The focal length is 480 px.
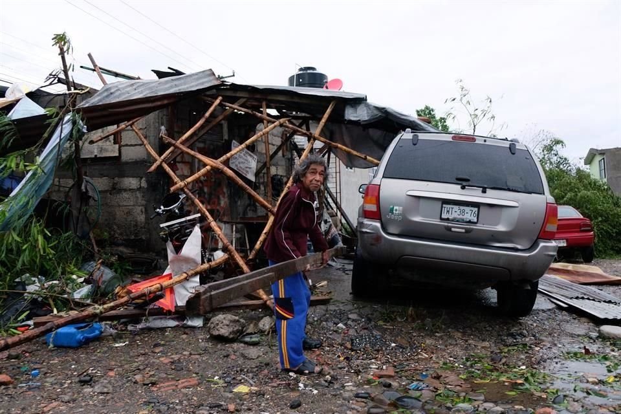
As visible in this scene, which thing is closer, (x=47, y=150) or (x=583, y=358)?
(x=583, y=358)

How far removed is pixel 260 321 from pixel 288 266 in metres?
1.60

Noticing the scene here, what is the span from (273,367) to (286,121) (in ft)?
13.1

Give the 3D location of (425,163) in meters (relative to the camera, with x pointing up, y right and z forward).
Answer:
(0.42, 1.13, 4.72)

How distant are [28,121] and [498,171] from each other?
5.24m

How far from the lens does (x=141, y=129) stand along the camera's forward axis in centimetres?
761

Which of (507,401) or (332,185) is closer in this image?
(507,401)

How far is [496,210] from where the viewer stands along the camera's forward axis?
4.34m

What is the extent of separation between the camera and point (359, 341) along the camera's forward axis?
4.42 m

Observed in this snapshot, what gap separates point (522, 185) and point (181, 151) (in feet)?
13.4

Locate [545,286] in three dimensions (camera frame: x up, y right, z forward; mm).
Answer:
(-1115, 3281, 6707)

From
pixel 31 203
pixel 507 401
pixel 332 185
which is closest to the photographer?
pixel 507 401

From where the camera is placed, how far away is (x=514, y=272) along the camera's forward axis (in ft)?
14.3

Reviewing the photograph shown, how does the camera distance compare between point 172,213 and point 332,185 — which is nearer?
point 172,213

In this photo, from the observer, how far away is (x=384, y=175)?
185 inches

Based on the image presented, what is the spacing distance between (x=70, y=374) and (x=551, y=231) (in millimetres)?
4233

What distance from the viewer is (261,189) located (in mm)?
9898

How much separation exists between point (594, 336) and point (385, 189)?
257 centimetres

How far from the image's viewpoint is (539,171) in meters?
4.67

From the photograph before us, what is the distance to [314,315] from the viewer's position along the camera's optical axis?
16.6 feet

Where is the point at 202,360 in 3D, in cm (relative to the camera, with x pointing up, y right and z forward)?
(-126, -89, 396)

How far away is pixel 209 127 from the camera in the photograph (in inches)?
260

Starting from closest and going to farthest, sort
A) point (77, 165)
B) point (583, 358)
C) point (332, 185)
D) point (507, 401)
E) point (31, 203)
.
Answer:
point (507, 401) < point (583, 358) < point (31, 203) < point (77, 165) < point (332, 185)
